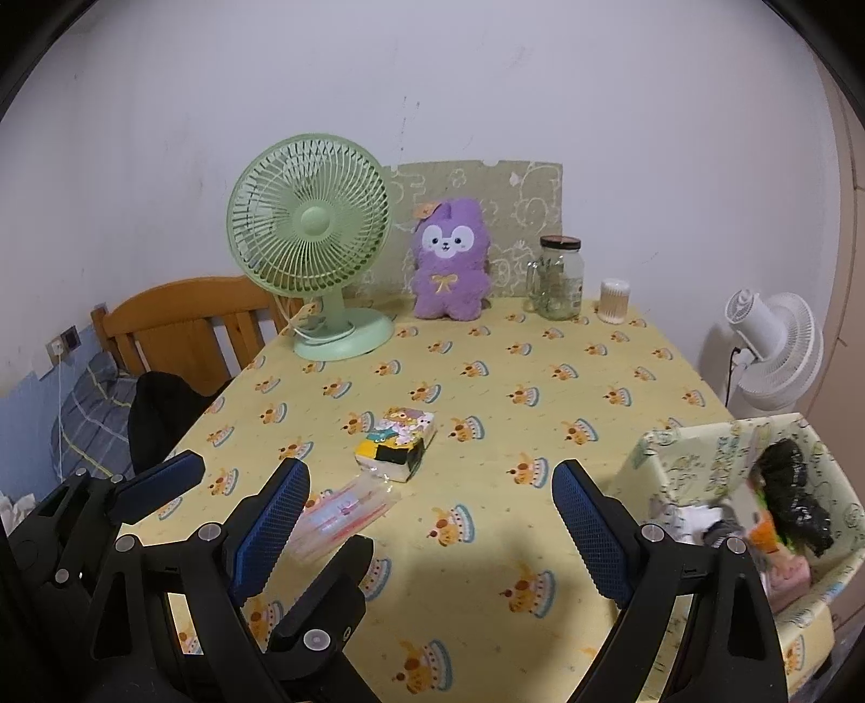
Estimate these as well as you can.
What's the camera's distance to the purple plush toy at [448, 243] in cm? Close to 53.0 cm.
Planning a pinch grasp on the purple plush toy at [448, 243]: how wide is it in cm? About 12.1 cm across.
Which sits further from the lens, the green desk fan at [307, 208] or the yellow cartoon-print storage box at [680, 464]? the green desk fan
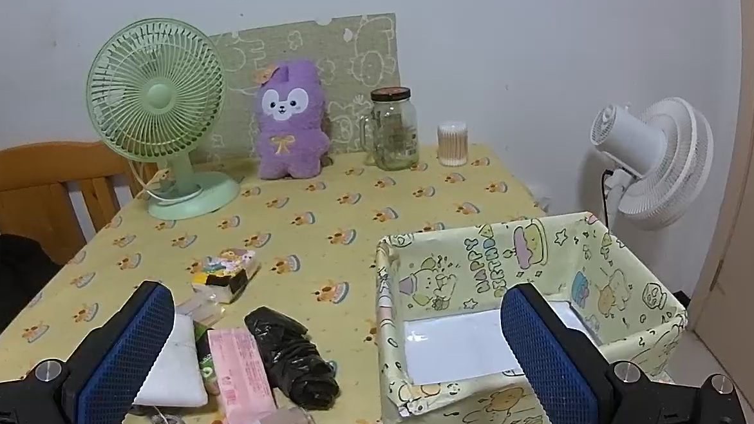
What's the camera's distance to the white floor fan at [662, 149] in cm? Close to 58.6 cm.
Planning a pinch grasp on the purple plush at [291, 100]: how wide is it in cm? About 11.9 cm across.
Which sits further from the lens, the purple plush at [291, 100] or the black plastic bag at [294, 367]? the purple plush
